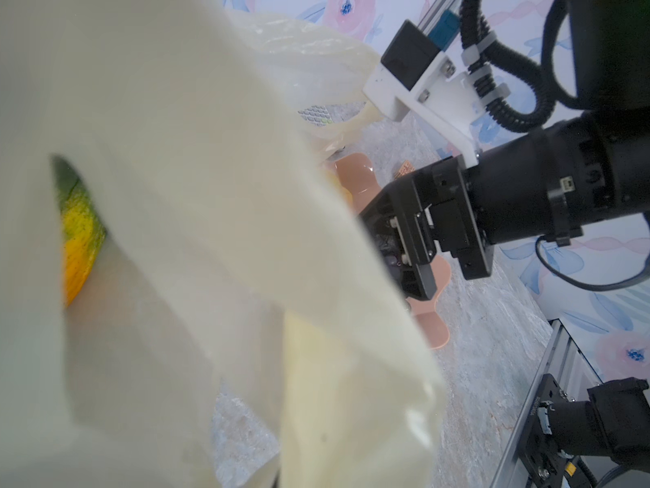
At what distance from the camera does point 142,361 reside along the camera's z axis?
0.198 metres

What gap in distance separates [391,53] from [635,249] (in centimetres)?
68.3

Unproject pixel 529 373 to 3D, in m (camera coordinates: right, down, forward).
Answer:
(0.360, 0.214, 0.481)

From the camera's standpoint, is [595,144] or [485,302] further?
[485,302]

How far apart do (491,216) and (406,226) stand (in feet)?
0.183

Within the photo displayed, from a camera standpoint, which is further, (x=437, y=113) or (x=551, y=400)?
(x=551, y=400)

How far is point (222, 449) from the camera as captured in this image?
200 mm

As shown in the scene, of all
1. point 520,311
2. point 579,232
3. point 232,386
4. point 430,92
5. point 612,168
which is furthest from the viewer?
point 520,311

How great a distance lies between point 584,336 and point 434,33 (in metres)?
0.761

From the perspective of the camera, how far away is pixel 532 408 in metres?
0.425

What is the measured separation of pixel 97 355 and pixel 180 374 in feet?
0.184

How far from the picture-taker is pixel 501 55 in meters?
0.162

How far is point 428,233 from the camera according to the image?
15.2 cm

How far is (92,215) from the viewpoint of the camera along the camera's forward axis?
18.2cm

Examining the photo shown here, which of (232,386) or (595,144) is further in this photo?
(232,386)

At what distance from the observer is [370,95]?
0.187m

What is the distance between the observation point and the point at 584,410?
38.6 cm

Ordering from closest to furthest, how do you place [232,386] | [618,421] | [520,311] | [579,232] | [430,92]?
[579,232], [430,92], [232,386], [618,421], [520,311]

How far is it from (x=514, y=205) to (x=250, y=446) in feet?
0.796

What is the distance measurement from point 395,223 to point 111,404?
217 millimetres

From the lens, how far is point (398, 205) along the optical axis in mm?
150

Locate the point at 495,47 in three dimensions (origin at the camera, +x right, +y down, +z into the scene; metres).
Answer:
(0.098, -0.105, 0.161)

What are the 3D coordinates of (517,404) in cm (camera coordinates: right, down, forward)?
(29.8, 23.3, 42.2)
